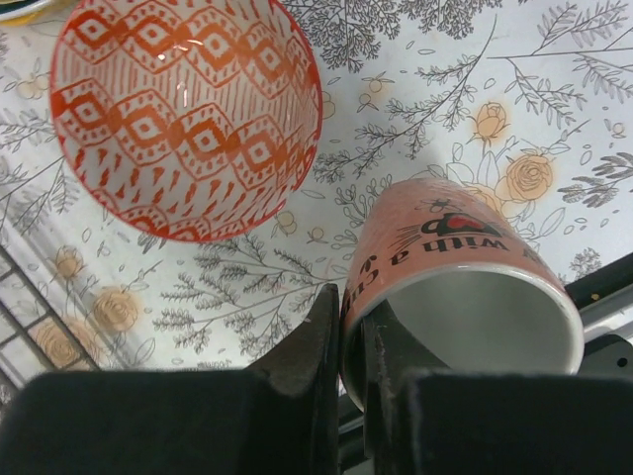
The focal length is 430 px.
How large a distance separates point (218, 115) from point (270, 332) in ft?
0.425

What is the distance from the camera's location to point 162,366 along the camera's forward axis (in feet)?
0.904

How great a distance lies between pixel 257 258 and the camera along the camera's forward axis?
0.257 metres

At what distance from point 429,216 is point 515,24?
0.509 feet

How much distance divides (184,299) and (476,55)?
219 mm

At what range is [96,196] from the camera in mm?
203

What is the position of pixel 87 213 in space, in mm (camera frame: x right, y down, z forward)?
(-132, -14, 260)

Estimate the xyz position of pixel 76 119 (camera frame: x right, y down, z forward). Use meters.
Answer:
(-0.108, -0.054, 0.204)

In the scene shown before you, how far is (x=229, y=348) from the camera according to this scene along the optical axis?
0.884 feet

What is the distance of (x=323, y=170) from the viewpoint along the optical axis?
0.803 ft

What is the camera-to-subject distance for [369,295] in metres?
0.112

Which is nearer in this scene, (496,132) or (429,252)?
(429,252)

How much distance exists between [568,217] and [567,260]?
26 millimetres

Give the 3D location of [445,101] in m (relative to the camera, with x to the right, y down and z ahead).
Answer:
(0.072, -0.075, 0.232)

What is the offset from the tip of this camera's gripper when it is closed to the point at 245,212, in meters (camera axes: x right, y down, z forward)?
(-0.046, -0.032, 0.061)

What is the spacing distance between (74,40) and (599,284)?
30.3 cm

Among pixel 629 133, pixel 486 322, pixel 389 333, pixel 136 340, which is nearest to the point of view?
pixel 389 333

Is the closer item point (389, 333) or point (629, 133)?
point (389, 333)

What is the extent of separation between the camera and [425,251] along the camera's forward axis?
114 millimetres

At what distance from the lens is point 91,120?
21.1 cm

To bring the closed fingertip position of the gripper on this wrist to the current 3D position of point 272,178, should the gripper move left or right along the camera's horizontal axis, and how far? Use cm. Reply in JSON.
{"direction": "left", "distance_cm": 3.5}

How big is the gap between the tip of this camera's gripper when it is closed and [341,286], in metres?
0.108

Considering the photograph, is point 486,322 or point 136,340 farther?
point 136,340

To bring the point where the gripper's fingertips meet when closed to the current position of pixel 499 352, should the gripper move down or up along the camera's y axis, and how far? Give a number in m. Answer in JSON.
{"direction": "down", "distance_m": 0.020}

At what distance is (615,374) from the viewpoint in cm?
23.8

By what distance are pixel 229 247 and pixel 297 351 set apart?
176mm

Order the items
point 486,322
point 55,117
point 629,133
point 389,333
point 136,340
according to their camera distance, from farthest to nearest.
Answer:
point 136,340 → point 629,133 → point 55,117 → point 486,322 → point 389,333
